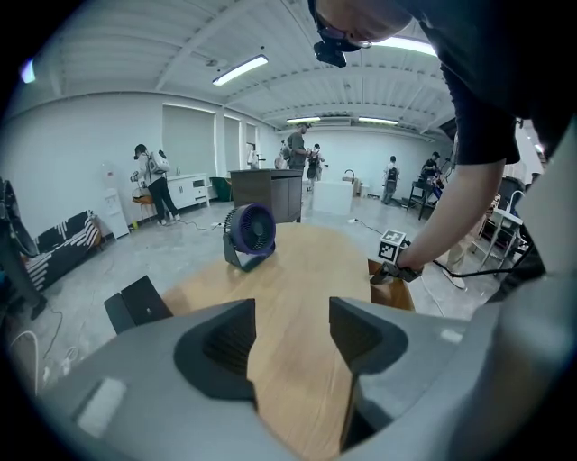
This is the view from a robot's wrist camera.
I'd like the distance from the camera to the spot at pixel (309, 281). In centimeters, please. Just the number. 35.9
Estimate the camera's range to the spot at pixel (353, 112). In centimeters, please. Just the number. 304.8
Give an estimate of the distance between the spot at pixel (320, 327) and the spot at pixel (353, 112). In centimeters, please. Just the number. 508.8
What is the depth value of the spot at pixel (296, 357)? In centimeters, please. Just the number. 18.4
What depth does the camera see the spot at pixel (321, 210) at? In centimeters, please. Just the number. 256.0
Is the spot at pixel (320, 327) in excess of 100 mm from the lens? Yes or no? yes
